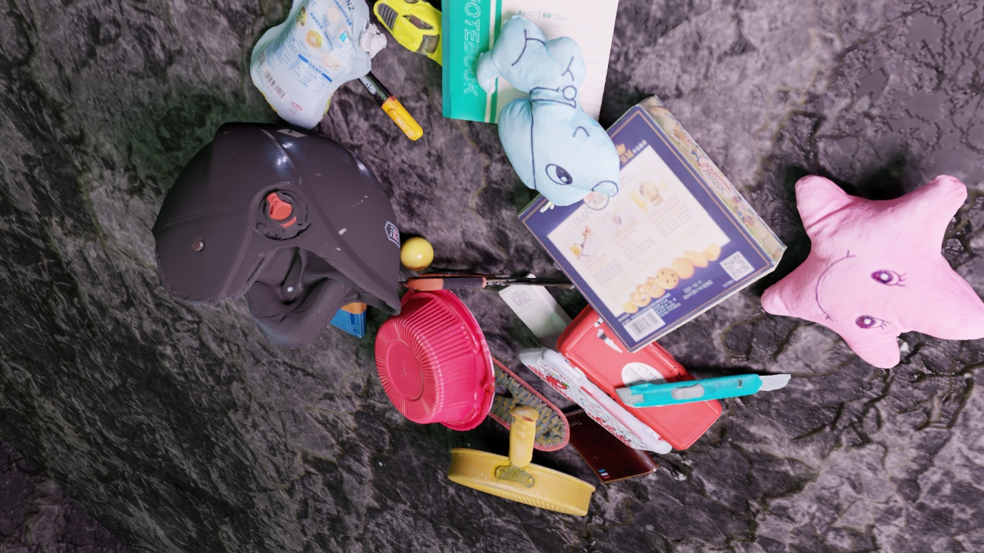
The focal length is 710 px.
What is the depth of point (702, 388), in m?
0.733
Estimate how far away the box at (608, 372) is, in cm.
78.8
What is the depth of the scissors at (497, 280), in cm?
77.0
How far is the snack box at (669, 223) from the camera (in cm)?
65.8
